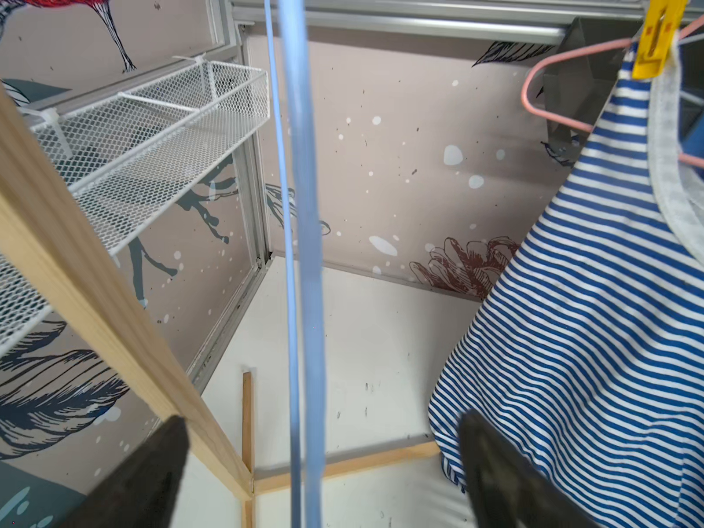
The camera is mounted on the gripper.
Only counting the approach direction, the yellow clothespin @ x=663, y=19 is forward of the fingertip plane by 0.142 m.
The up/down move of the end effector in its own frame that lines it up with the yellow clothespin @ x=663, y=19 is 0.125 m up.
